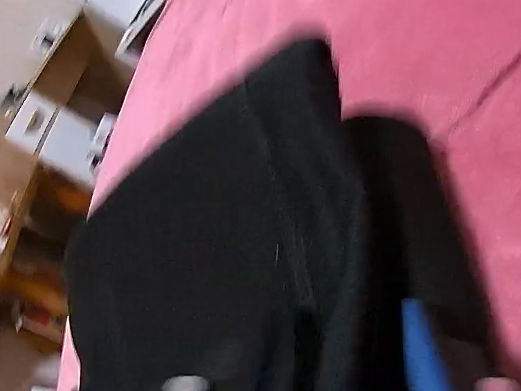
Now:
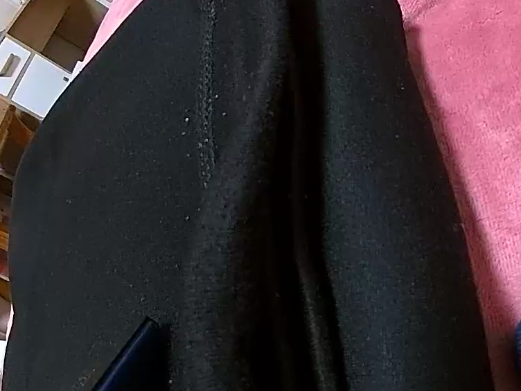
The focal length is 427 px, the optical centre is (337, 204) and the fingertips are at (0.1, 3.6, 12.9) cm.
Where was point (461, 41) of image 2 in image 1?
[484, 163]
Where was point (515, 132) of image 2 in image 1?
out of view
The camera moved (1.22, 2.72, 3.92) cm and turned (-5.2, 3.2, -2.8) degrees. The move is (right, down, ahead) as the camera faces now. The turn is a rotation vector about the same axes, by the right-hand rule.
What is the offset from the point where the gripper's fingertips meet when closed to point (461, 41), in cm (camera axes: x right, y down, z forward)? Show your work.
Match in image 1: (484, 163)
Lens distortion: too large to triangulate
Depth by eye ≈ 14.1 cm
Right of the camera ≈ 4.4 cm
Down from the camera ≈ -5.8 cm
Offset = (right, down, depth) - fingertips = (4.4, -5.8, 14.1) - (0.1, 3.6, 12.9) = (4.3, -9.4, 1.2) cm
Would the fingertips close on that exact spot? no
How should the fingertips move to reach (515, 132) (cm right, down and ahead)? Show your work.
Match in image 1: out of view, so can't triangulate
Depth by eye ≈ 11.8 cm
Right of the camera ≈ 5.3 cm
Down from the camera ≈ -2.1 cm
Offset = (right, down, depth) - fingertips = (5.3, -2.1, 11.8) - (0.1, 3.6, 12.9) = (5.2, -5.7, -1.1) cm
Would the fingertips close on that exact spot? no
